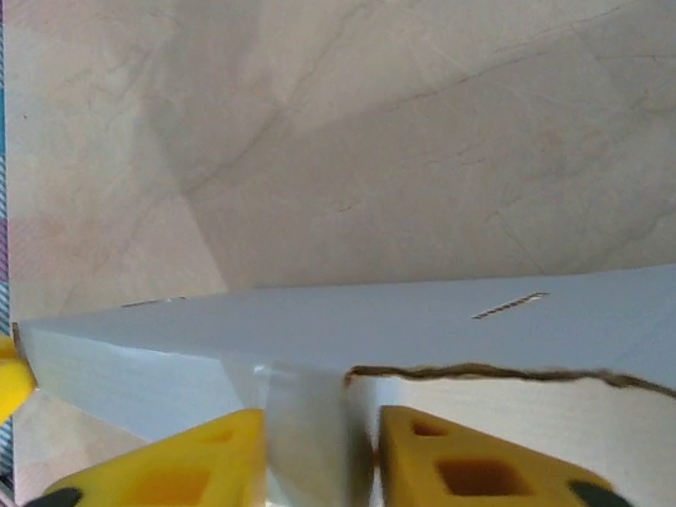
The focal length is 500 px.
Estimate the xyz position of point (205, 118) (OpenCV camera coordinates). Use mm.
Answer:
(-90, -91, 330)

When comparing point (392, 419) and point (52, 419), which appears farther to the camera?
point (52, 419)

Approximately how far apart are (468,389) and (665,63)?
144mm

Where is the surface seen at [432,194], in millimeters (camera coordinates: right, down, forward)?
(43, -27, 229)

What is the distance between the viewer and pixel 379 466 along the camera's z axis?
92 millimetres

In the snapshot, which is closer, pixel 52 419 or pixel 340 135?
pixel 340 135

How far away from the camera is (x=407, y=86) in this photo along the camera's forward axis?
23.5 centimetres

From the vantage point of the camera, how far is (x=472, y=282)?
20.9 centimetres

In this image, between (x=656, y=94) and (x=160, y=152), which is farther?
(x=160, y=152)

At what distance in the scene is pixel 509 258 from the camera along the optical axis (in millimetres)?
208

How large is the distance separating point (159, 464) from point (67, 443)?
50.3cm

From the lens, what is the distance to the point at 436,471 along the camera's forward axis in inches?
2.69

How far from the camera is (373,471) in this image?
0.307ft

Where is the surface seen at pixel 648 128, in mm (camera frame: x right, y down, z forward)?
(109, -44, 177)

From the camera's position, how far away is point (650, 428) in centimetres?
17.9

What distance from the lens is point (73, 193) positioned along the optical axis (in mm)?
459

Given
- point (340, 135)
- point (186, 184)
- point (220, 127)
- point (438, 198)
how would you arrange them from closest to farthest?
point (438, 198)
point (340, 135)
point (220, 127)
point (186, 184)

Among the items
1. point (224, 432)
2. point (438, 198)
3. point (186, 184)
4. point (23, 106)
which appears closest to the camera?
point (224, 432)

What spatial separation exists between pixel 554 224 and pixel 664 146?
4.4cm

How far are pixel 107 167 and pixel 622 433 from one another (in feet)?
1.329

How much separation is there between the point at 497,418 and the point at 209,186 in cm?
22.5

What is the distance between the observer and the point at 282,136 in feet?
0.940

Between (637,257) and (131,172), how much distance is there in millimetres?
353
